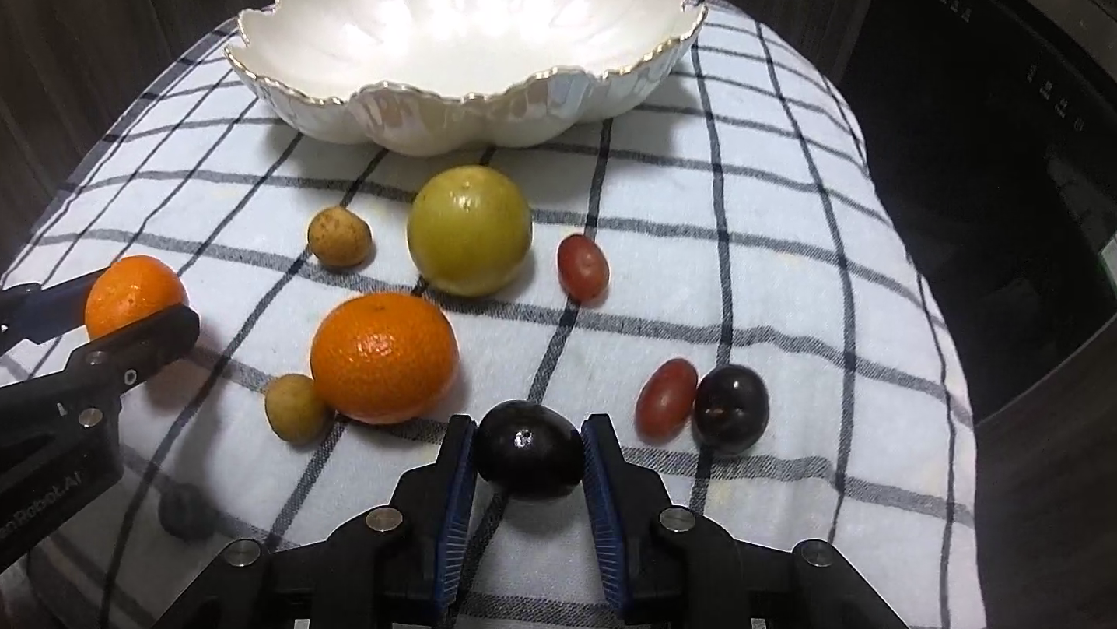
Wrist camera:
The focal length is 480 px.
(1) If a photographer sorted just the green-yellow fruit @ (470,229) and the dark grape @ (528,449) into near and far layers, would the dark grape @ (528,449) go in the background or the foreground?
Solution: The foreground.
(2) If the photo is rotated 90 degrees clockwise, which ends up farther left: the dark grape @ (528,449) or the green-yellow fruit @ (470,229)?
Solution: The dark grape.
